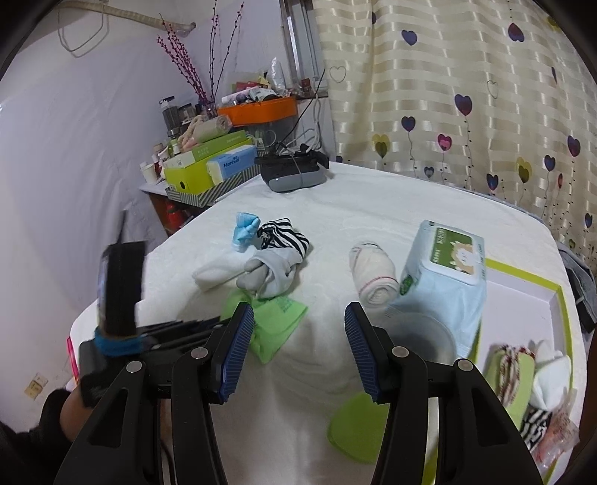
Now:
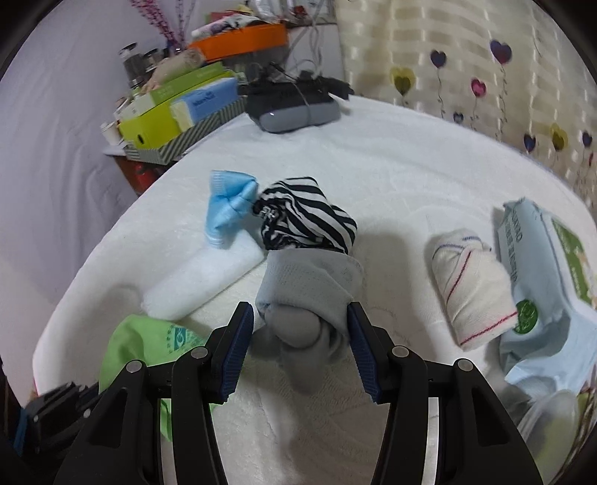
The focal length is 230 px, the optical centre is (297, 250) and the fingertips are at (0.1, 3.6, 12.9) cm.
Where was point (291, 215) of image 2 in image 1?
[275, 236]
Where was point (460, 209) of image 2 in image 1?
[387, 236]
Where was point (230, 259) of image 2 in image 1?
[243, 257]
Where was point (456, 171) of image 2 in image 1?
[395, 213]
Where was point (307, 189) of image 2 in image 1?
[284, 224]
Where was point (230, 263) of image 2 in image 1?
[243, 259]
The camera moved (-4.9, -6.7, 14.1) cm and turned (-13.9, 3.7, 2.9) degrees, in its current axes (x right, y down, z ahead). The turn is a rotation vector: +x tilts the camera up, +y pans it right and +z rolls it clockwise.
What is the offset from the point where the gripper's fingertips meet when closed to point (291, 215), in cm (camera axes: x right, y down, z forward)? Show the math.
In image 1: (275, 236)
Lens distortion: small
Corrected for the turn = (275, 236) rotated by (13.9, -3.7, -2.9) degrees = (256, 179)
Shift in y = 179 - 215 = -36 px
Pixels from centre = 179 - 250 = -71 px
Depth = (focal length * move down - pixels from centre * move ahead) / shift = (230 * (-6.7) - (-71) * 14.1) / (-36) = (-1541 - (-1001.1)) / (-36) = -539.9 / (-36) = 15.0 cm
Right of the camera = (x - centre x) * depth / focal length = (291 - 297) * 15.0 / 230 = -0.4 cm
Down from the camera = (y - centre y) * depth / focal length = (215 - 250) * 15.0 / 230 = -2.3 cm
Offset = (right, down, depth) - fingertips = (-0.4, -2.3, 15.0) - (0.1, 3.6, 12.9) = (-0.5, -5.9, 2.1) cm
Is that point where the fingertips would close? no
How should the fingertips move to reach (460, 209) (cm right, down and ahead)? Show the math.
In image 1: (387, 236)
Lens distortion: too large to triangulate
Depth by eye ≈ 18.4 cm
Right of the camera ≈ 16.3 cm
Down from the camera ≈ -4.1 cm
Offset = (right, down, depth) - fingertips = (16.3, -4.1, 18.4) - (0.1, 3.6, 12.9) = (16.2, -7.7, 5.5) cm
Is that point where the fingertips would close? no
